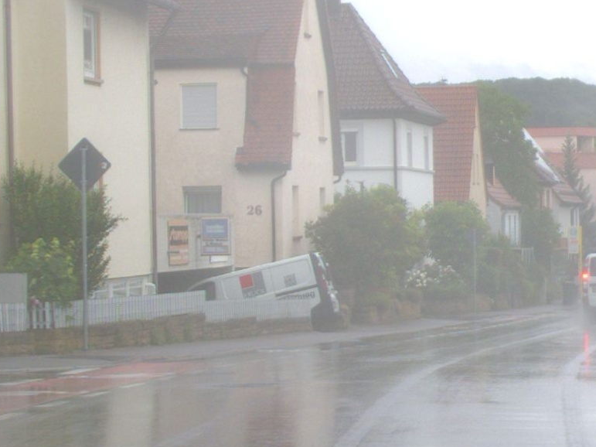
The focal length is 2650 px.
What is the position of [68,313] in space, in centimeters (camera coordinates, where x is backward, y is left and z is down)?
(-3835, 330, 129)

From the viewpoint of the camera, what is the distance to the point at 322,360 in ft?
206

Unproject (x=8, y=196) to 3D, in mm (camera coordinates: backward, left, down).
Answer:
(-49160, 5332, -494)

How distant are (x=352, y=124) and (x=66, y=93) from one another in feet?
93.1

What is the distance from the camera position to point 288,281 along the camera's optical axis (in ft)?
207

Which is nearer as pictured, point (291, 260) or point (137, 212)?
point (137, 212)

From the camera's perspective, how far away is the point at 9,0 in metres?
49.2

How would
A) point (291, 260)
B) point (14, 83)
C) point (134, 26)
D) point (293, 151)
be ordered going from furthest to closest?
1. point (293, 151)
2. point (291, 260)
3. point (134, 26)
4. point (14, 83)

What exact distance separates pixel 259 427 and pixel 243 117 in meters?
8.17

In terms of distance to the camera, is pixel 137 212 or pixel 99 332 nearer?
pixel 99 332

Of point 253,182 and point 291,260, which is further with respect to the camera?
point 253,182

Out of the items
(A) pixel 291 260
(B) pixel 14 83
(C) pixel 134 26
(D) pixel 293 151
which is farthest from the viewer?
(D) pixel 293 151

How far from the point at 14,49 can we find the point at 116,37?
162 inches

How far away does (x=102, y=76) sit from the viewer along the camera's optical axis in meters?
51.3

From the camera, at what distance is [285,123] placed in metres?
70.6

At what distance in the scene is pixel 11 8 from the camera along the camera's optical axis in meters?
49.2

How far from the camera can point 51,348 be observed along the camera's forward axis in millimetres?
36476

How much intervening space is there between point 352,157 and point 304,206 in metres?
8.01

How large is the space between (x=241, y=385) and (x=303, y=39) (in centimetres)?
939

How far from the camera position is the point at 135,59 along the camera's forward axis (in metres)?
53.8

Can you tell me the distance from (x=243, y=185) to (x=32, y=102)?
21.5 m

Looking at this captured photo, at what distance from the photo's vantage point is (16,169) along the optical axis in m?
49.3

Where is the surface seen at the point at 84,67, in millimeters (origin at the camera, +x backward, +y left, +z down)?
(-50596, 4045, -2928)
